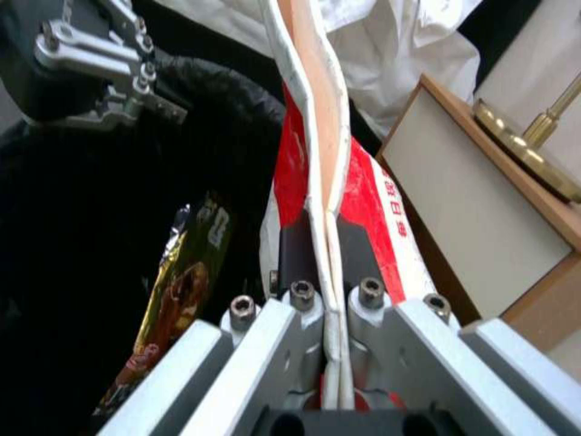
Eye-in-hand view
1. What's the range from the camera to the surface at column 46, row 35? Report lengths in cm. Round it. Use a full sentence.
The depth of the surface at column 46, row 35 is 15 centimetres.
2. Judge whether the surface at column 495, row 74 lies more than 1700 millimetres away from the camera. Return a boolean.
False
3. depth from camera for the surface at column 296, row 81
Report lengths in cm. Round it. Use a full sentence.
The camera is separated from the surface at column 296, row 81 by 13 centimetres.
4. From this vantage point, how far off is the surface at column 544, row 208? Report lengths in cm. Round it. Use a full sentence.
The surface at column 544, row 208 sits 43 centimetres from the camera.
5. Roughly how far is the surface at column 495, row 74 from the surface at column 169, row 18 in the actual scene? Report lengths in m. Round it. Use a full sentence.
The real-world distance between the surface at column 495, row 74 and the surface at column 169, row 18 is approximately 0.85 metres.
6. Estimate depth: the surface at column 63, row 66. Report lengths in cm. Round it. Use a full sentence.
The surface at column 63, row 66 sits 16 centimetres from the camera.
